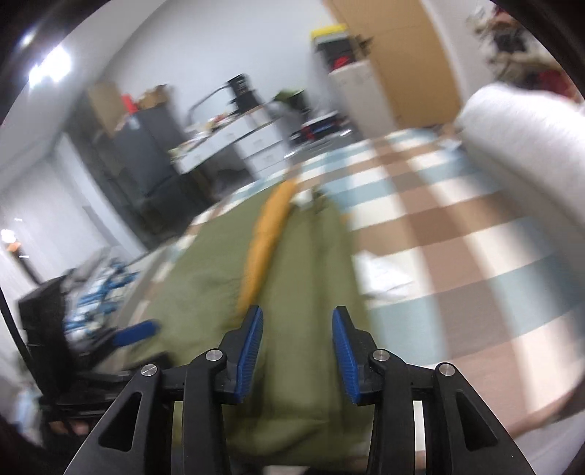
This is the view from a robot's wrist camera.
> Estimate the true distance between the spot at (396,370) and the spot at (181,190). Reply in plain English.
The distance from the spot at (396,370) to the spot at (181,190) is 207.9 centimetres.
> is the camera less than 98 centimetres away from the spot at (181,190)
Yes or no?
no
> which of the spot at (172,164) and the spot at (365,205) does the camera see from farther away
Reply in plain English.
Of the two, the spot at (172,164) and the spot at (365,205), the farther is the spot at (172,164).
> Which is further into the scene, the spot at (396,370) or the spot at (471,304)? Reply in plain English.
Between the spot at (396,370) and the spot at (471,304), the object deeper in the scene is the spot at (471,304).
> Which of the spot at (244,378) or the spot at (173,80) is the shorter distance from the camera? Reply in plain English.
Between the spot at (244,378) and the spot at (173,80), the one closer to the camera is the spot at (244,378).
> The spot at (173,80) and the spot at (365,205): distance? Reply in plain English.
The real-world distance between the spot at (173,80) and the spot at (365,205) is approximately 233.5 centimetres.
